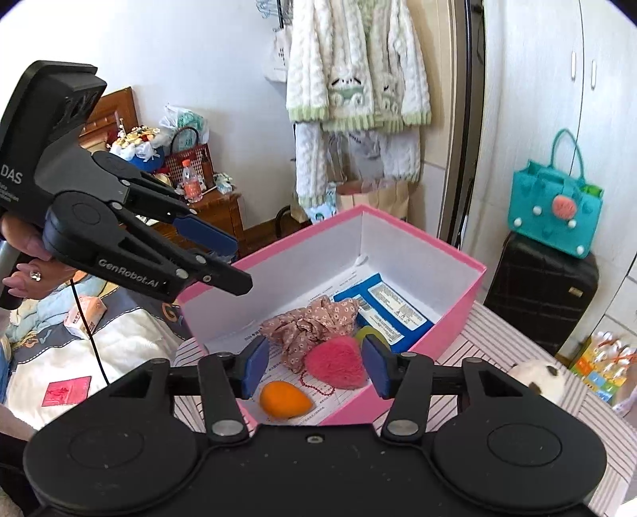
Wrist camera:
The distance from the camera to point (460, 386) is 3.4 inches.
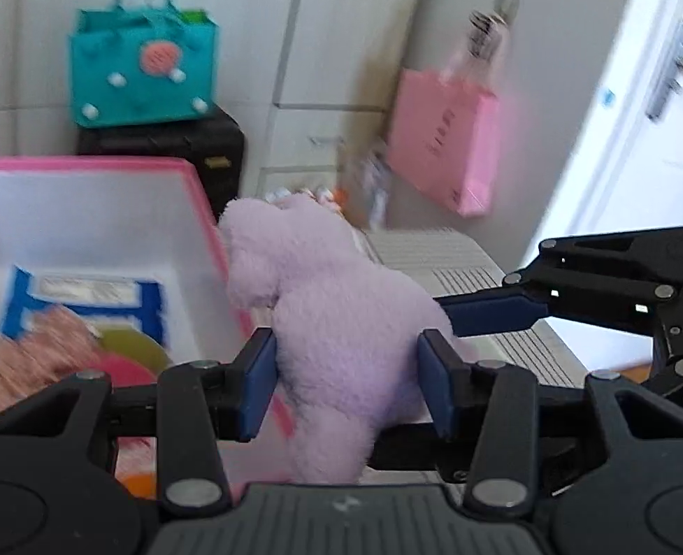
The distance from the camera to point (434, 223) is 48.4 inches.
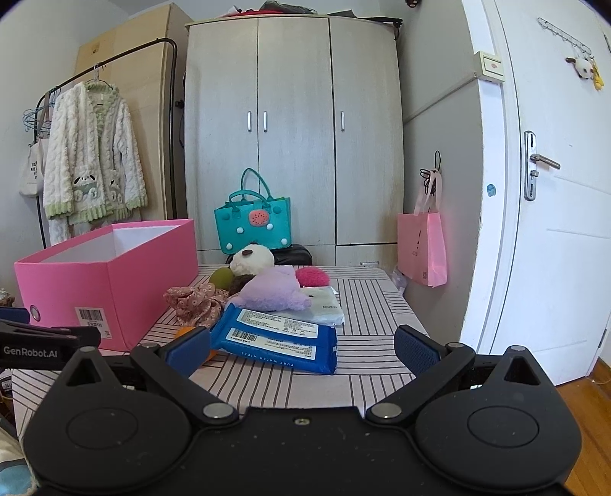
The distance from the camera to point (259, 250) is 17.6 inches.
